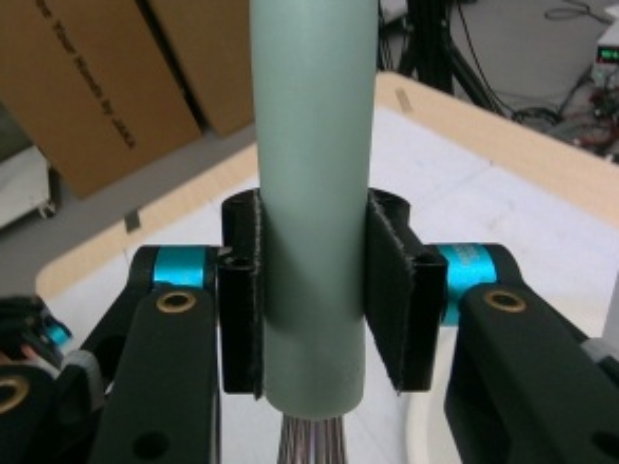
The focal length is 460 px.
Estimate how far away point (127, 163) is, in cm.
207.0
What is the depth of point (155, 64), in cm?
187.3
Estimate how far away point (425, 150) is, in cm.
51.2
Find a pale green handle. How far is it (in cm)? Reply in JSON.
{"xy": [315, 5], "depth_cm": 7.2}
